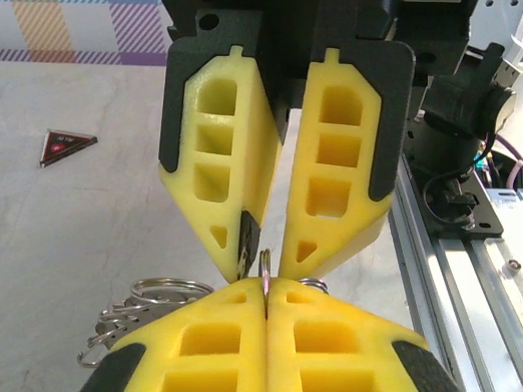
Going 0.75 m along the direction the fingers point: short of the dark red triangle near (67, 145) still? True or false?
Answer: False.
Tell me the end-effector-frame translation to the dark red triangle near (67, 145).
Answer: Left: 23 cm, then down: 12 cm, then forward: 36 cm.
